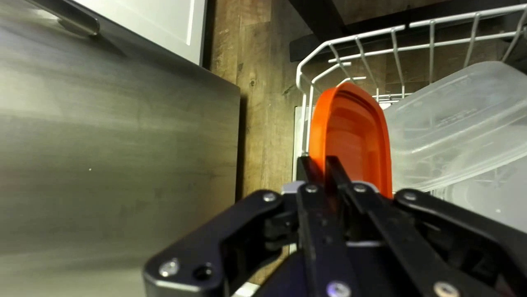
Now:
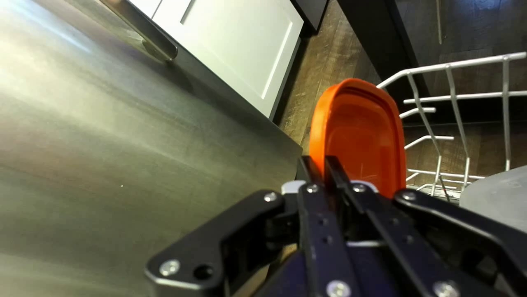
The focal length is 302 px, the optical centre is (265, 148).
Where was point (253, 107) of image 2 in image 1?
[185, 60]
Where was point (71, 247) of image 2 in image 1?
[64, 234]
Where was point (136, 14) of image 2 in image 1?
out of view
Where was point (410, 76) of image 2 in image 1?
[331, 46]
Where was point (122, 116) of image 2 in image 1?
[65, 103]
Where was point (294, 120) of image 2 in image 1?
[224, 59]
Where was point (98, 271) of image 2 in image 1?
[94, 246]
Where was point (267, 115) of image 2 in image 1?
[197, 61]
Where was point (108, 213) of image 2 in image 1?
[85, 196]
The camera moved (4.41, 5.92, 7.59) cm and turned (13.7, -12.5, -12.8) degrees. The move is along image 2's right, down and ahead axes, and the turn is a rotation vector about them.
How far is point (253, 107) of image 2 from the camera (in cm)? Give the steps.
Same point in image 1: (185, 60)
Lens distortion: small
With the camera's turn undone = (185, 60) rotated by (-13.7, 12.5, 12.8) degrees = (266, 128)
Parallax in y = 128 − 107 = 21 px
Pixels from centre = 128 − 148 = -20 px
Depth = (focal length × move down − pixels from centre × move ahead) ÷ parallax = (302 × 5.92 − (-20) × 7.59) ÷ 21 = (1787.84 − (-151.8)) ÷ 21 = 1939.64 ÷ 21 = 92.4 cm
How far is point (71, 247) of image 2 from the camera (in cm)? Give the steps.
Same point in image 1: (64, 234)
Lens distortion: small
With the camera's turn undone = (64, 234) rotated by (-13.7, 12.5, 12.8) degrees = (116, 263)
Parallax in x = 116 − 71 = 45 px
Pixels from centre = 116 − 265 = -149 px
Depth = (focal length × move right − pixels from centre × move ahead) ÷ parallax = (302 × 4.41 − (-149) × 7.59) ÷ 45 = (1331.82 − (-1130.91)) ÷ 45 = 2462.73 ÷ 45 = 54.7 cm
